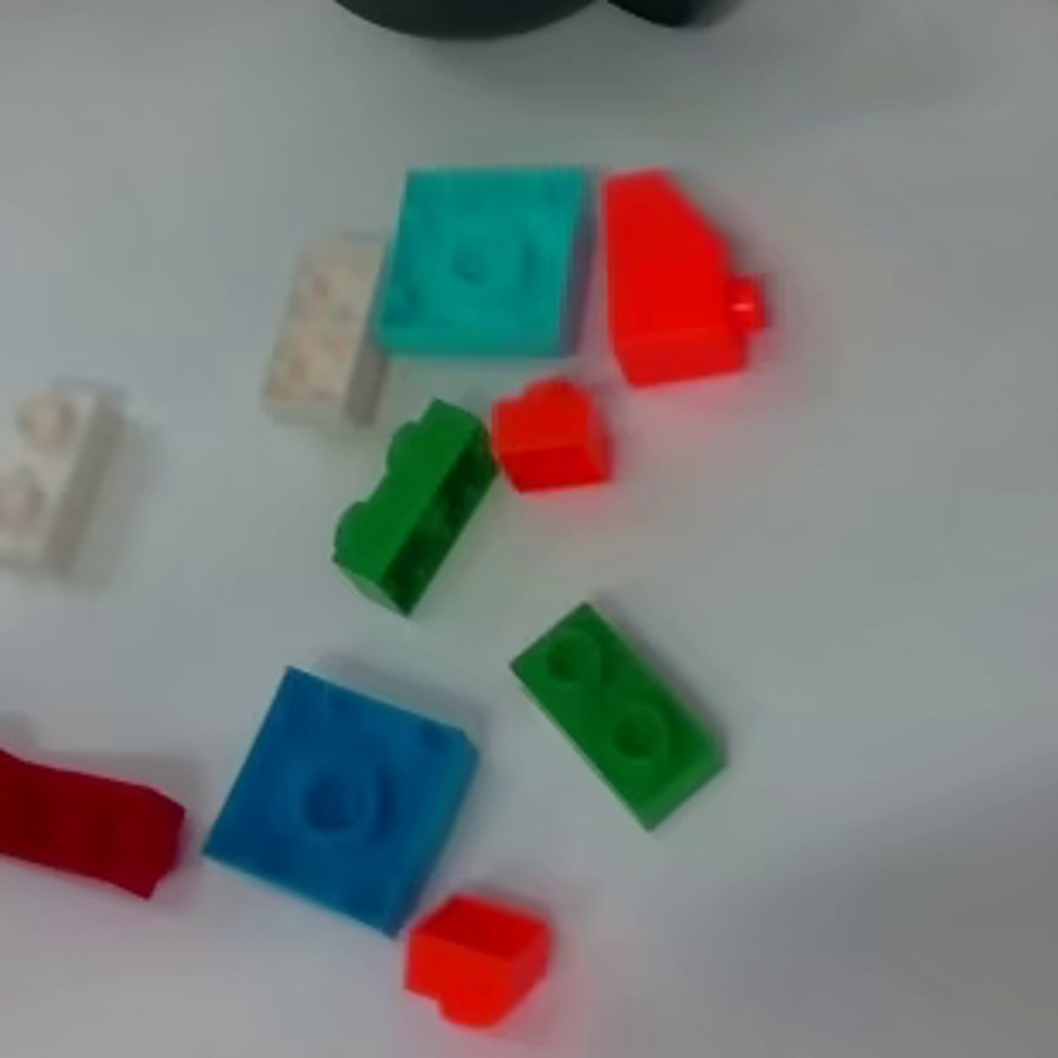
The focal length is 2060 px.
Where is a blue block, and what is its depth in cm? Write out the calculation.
Position in the image: (349, 793)
Endpoints: (251, 756), (444, 842)
Apparent size = sqrt((444 - 251)^2 + (842 - 756)^2) = 211 px
Actual size ≈ 3.3 cm
Depth = focal length * actual size / apparent size = 2060 * 3.3 / 211 = 32.2 cm
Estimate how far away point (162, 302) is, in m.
0.370
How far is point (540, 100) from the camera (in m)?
0.364
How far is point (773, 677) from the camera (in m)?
0.306
